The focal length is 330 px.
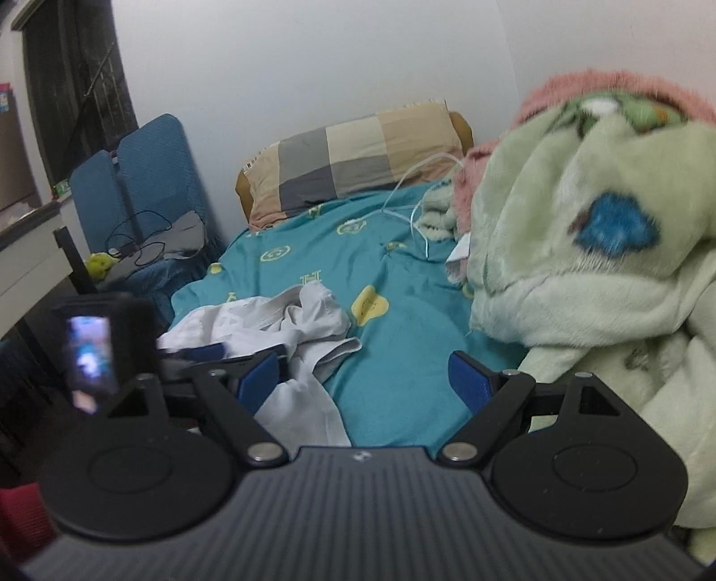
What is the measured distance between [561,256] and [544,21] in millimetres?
981

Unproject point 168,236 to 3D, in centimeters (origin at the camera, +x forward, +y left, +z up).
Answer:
(113.3, 76.8, 16.3)

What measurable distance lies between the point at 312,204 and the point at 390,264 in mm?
446

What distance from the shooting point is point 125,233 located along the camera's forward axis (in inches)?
46.63

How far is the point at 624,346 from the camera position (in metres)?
0.158

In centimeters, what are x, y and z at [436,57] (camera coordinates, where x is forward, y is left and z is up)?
(101.1, -26.7, 81.3)

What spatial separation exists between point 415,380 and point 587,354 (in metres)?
0.212

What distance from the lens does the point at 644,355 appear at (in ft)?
0.498

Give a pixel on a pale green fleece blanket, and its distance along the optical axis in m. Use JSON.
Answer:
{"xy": [591, 250], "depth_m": 0.171}

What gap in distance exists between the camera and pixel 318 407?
313 mm

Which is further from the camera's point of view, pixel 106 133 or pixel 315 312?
pixel 106 133

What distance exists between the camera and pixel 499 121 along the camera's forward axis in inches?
43.65

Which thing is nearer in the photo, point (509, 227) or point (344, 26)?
point (509, 227)

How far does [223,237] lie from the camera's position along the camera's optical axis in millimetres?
1380

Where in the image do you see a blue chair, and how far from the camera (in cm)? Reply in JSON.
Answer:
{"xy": [148, 188], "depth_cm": 118.9}

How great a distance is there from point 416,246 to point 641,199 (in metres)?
0.504

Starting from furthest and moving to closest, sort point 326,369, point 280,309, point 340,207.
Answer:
point 340,207 → point 280,309 → point 326,369

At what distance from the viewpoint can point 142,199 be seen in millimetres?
1200

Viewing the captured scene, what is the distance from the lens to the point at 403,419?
30.9 cm
